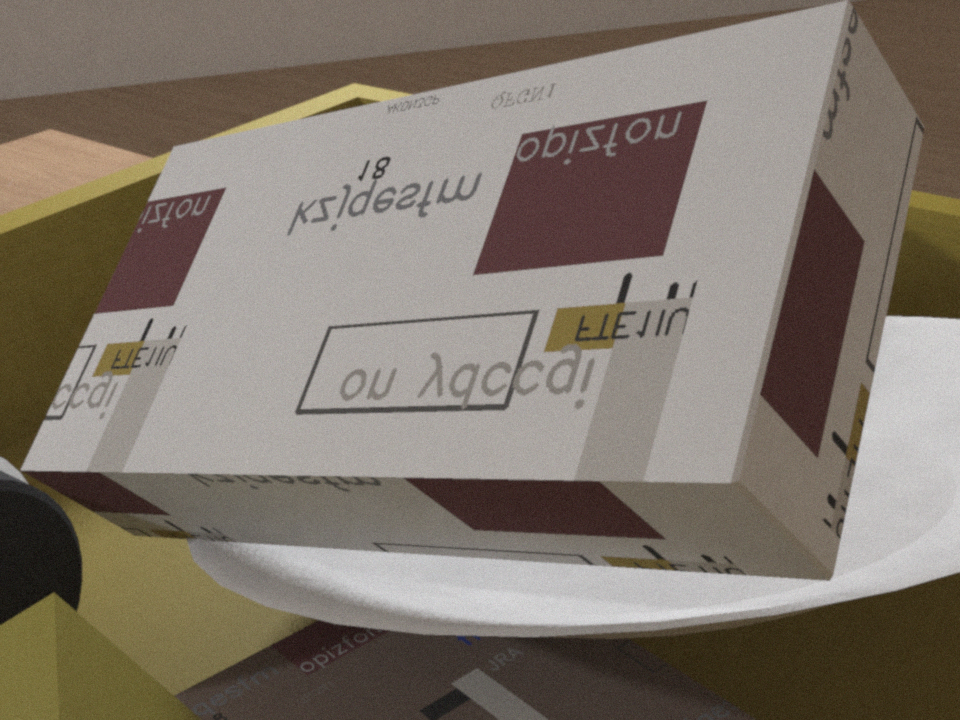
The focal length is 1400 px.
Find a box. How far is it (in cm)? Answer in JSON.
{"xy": [515, 315], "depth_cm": 24.4}
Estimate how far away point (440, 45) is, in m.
3.485
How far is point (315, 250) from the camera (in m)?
0.290
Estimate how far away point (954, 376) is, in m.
0.383
